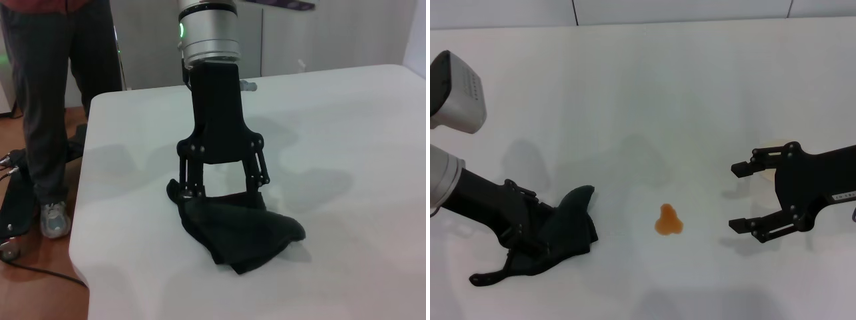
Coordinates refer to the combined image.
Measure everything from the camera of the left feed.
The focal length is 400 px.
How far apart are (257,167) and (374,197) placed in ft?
0.478

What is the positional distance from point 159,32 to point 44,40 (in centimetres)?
64.3

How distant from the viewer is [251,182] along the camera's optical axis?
1.377ft

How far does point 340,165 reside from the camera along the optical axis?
1.665 feet

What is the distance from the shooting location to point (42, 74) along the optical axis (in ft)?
3.638

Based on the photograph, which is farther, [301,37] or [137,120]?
[301,37]

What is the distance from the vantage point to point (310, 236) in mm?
408

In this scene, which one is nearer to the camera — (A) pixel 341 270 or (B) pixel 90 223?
(A) pixel 341 270

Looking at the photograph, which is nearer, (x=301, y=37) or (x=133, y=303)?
(x=133, y=303)

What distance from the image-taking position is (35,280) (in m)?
1.253

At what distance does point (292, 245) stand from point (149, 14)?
1.396 metres

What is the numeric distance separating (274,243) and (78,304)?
984 millimetres

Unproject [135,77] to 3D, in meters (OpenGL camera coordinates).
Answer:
(-0.356, 0.361, -1.743)

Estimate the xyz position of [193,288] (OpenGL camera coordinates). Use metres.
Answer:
(-0.021, -0.113, -0.358)

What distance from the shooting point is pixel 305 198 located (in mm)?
457

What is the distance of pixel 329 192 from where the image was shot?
46.4 cm

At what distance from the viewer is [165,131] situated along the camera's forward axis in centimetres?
58.2
